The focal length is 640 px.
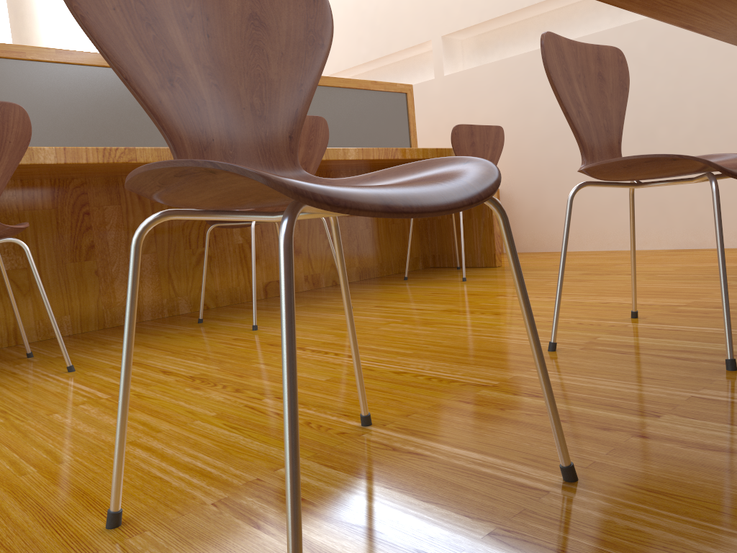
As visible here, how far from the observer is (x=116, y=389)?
56.0 inches

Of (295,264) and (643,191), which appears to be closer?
(295,264)

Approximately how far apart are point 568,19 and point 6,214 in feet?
10.7

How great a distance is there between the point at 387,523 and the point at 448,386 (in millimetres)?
528

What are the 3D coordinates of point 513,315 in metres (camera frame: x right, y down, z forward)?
(0.43, 0.11, 1.89)

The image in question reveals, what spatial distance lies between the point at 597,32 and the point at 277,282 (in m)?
2.25

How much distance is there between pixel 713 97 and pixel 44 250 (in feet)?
10.1

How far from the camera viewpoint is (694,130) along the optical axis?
322cm

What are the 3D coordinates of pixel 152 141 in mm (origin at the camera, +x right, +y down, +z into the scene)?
(-859, -536, 2535)

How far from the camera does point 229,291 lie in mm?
2731

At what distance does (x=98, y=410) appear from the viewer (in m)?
1.26

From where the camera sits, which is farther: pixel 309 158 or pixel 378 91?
pixel 378 91

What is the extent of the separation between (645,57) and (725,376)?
8.94 ft

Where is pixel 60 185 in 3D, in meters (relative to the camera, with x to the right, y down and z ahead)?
(-1.09, -0.32, 2.26)

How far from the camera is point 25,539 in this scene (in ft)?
2.42

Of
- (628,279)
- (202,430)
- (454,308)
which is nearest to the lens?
(202,430)

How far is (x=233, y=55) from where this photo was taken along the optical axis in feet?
2.74

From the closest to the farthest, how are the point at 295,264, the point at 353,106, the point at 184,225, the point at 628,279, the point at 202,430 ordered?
the point at 202,430
the point at 628,279
the point at 184,225
the point at 295,264
the point at 353,106

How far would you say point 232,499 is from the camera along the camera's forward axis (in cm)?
80

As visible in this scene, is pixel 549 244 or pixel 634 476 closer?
pixel 634 476

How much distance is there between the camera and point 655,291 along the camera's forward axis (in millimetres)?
2065

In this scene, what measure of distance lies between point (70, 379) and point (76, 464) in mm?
659

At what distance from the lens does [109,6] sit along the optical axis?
721mm
